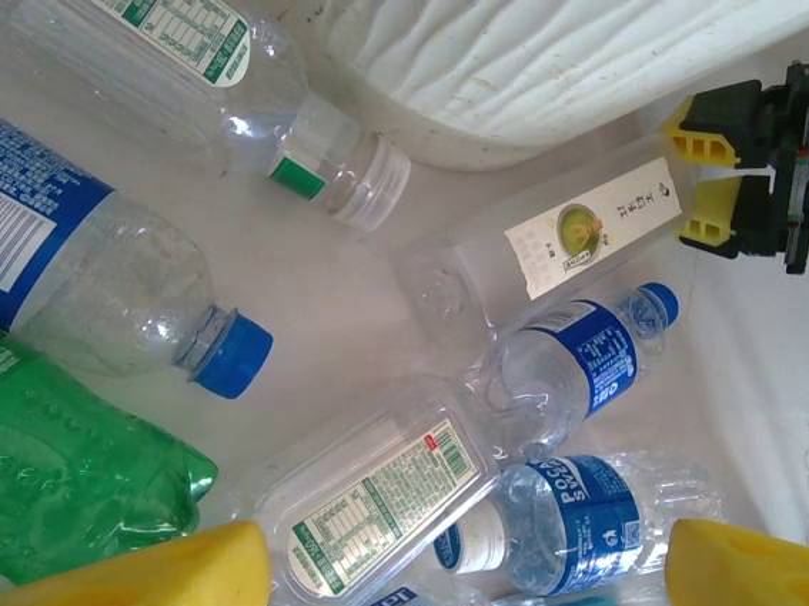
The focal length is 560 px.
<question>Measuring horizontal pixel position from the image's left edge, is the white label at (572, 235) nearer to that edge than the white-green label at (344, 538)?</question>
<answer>no</answer>
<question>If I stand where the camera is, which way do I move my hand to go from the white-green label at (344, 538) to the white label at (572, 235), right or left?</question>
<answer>right</answer>
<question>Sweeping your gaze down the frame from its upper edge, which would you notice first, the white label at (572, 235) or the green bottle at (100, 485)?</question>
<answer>the white label</answer>
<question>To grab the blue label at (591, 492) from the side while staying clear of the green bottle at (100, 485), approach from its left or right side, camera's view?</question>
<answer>right</answer>
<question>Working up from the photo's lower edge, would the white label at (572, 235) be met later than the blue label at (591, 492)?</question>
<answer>yes</answer>
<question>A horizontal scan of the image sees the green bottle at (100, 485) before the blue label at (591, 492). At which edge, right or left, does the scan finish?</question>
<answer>right</answer>
